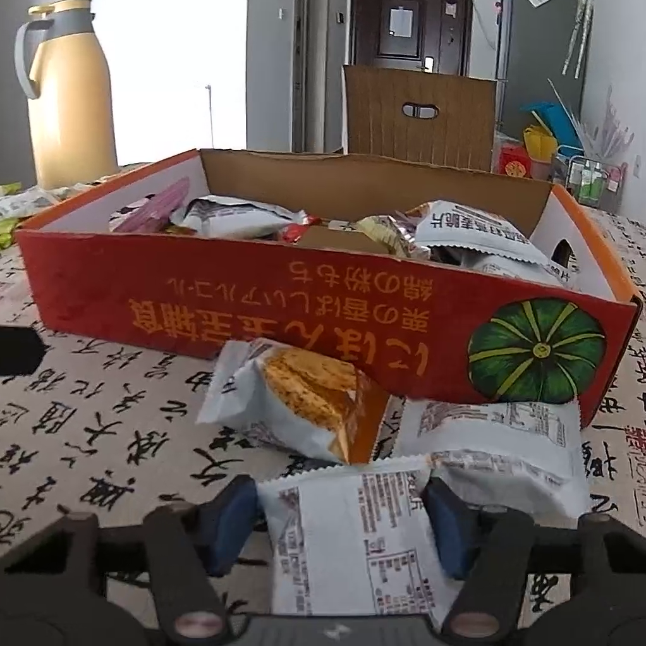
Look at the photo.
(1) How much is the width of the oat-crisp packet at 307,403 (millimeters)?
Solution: around 41mm
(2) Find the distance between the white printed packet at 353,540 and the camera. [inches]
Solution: around 4.5in
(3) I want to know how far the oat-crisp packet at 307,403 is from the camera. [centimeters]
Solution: around 16.9cm
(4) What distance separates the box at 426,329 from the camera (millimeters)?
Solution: around 190mm
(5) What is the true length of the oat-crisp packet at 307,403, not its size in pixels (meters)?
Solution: around 0.069m
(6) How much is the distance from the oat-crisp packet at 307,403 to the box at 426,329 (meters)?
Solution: around 0.059m
